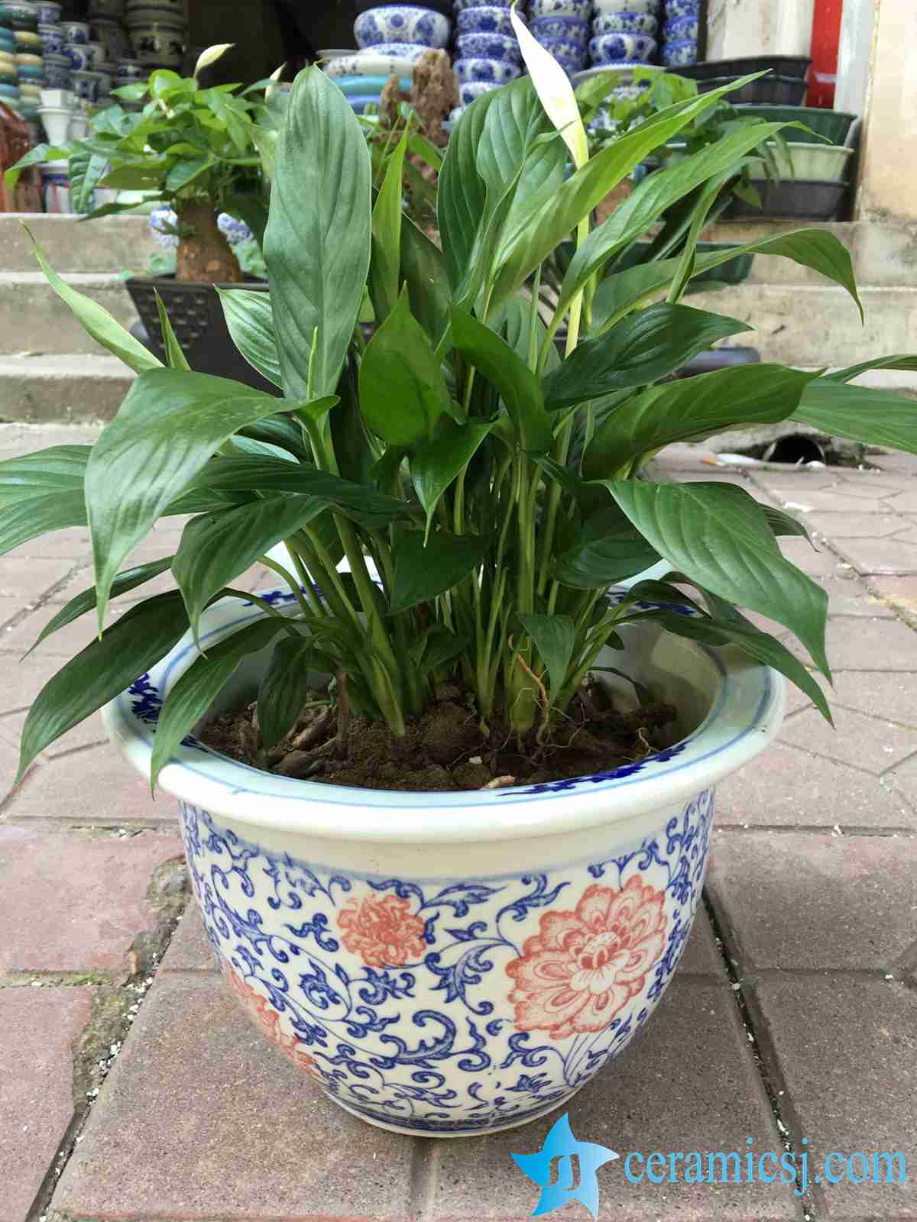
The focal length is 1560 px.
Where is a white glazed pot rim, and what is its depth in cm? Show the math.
Location: (450, 812)
Edges: (127, 758), (758, 753)
Size in pixels = sqrt((758 - 127)^2 + (758 - 753)^2) = 631 px
Real size: about 34.3 cm
Distance = focal length * real size / size in pixels = 1560 * 34.3 / 631 = 84.8 cm
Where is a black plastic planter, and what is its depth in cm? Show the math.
Location: (196, 325)
Edges: (132, 276), (279, 394)
Size in pixels = sqrt((279 - 132)^2 + (394 - 276)^2) = 189 px
Real size: about 22.7 cm
Distance = focal length * real size / size in pixels = 1560 * 22.7 / 189 = 187.4 cm
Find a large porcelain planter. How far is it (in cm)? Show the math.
Location: (458, 898)
Edges: (208, 932), (702, 864)
Size in pixels = sqrt((702 - 208)^2 + (932 - 864)^2) = 499 px
Real size: about 28.2 cm
Distance = focal length * real size / size in pixels = 1560 * 28.2 / 499 = 88.2 cm
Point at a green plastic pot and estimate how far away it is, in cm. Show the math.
Location: (808, 117)
Edges: (737, 109), (849, 130)
Size in pixels = sqrt((849 - 737)^2 + (130 - 109)^2) = 114 px
Real size: about 17.9 cm
Distance = focal length * real size / size in pixels = 1560 * 17.9 / 114 = 244.9 cm
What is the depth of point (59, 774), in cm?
134.3
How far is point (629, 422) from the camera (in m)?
0.87
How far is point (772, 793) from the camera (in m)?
1.29
